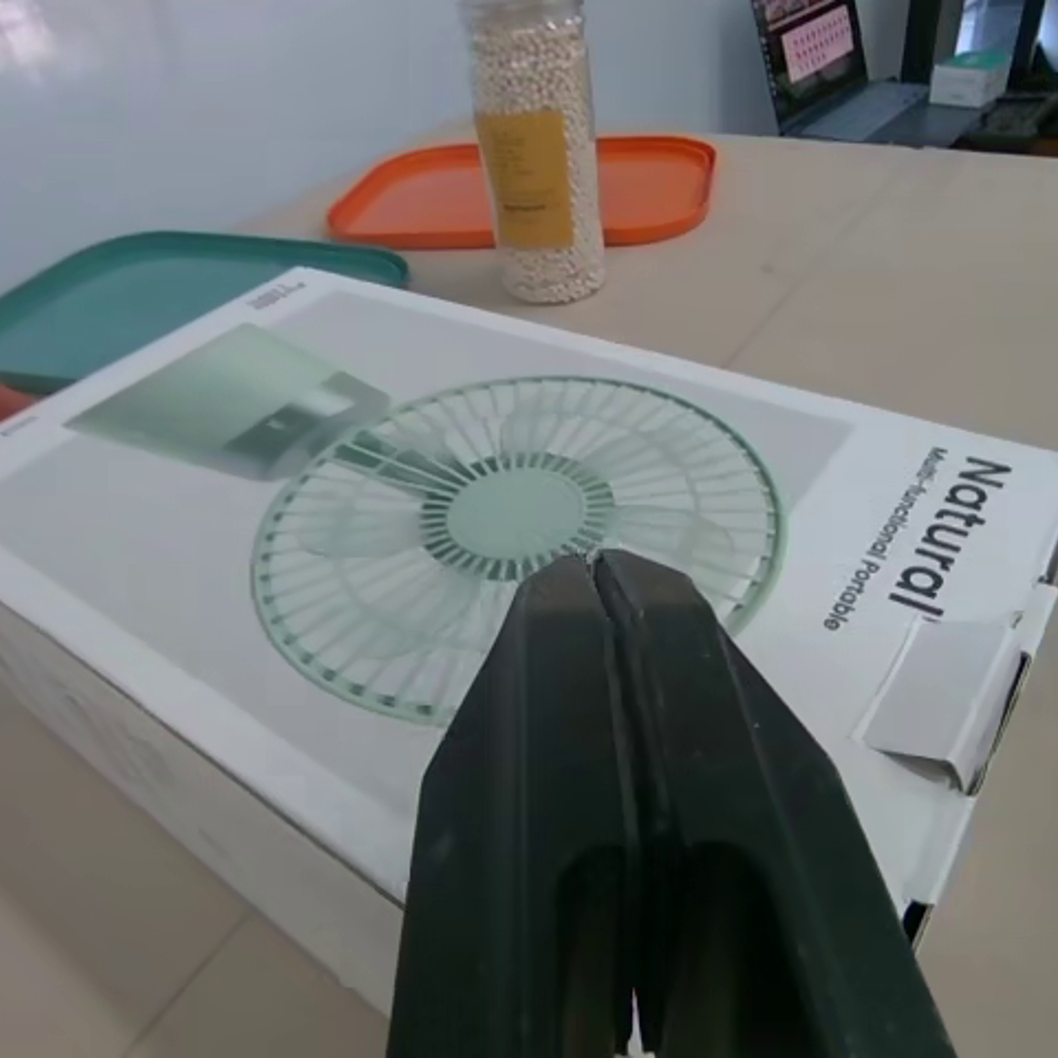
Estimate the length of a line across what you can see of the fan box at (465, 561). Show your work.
Actual size ~ 16.9 cm
Opposite edges: (361, 993), (524, 322)
Size in pixels = sqrt((524 - 361)**2 + (993 - 322)**2) = 691 px
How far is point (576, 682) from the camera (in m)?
0.068
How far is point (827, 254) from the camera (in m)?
0.473
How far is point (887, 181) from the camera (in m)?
0.551
